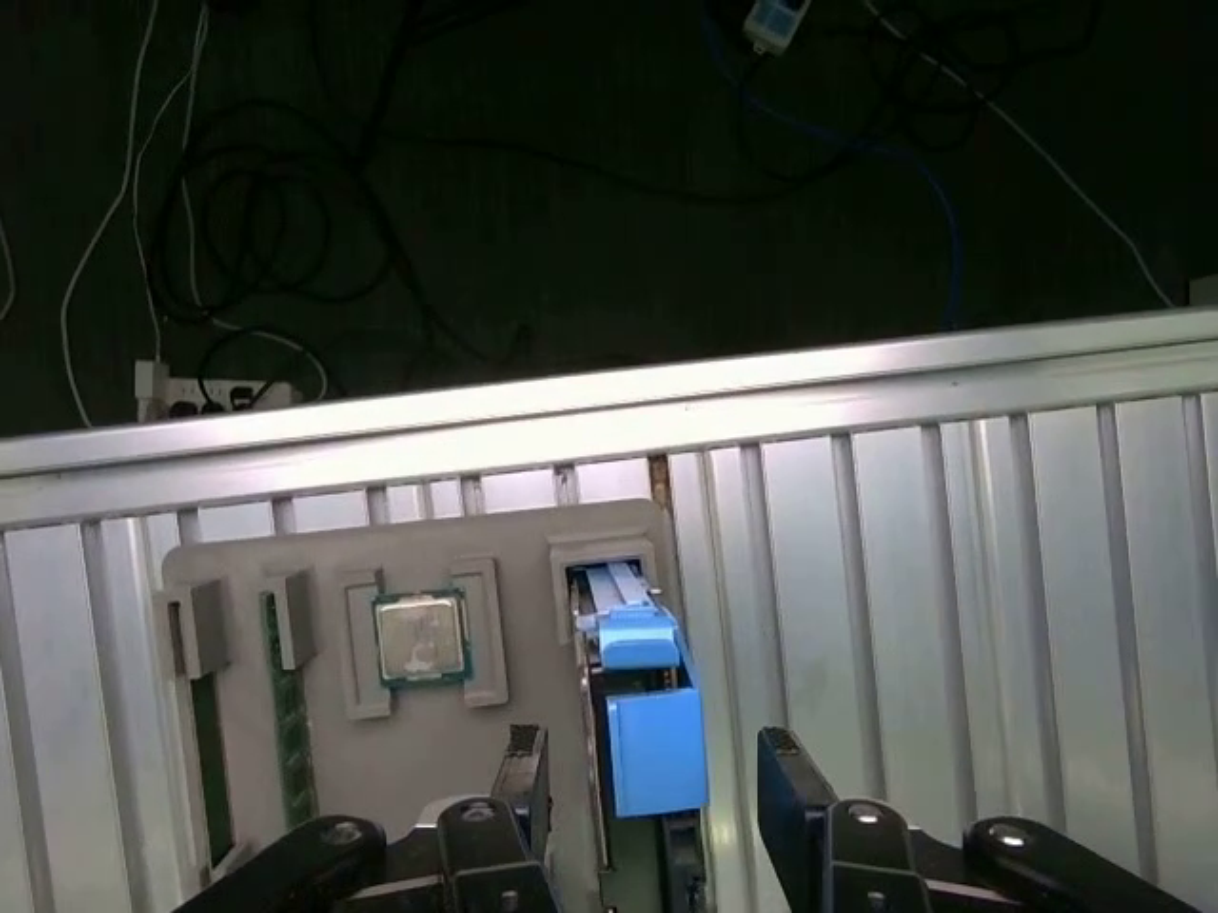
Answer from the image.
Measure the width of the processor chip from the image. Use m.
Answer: 0.036 meters wide.
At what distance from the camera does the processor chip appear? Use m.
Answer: Approximately 0.297 meters.
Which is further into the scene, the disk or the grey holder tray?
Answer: My answer is the grey holder tray.
